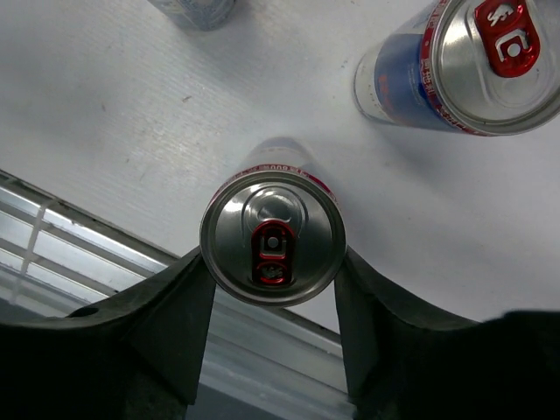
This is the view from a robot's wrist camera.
Could you tell me how far apart point (366, 301) and point (531, 220) really are?
[A] 23.9 centimeters
[B] 12.7 centimeters
[C] 6.8 centimeters
[D] 44.7 centimeters
-> A
is the camera less than 60 centimeters away from point (546, 147)
[A] No
[B] Yes
-> B
Point (24, 284) — depth?
[A] 16.3 centimeters
[B] 26.9 centimeters
-> B
What's the camera's distance to point (325, 367)?
[A] 53.7 centimeters
[B] 15.8 centimeters
[C] 29.1 centimeters
-> C
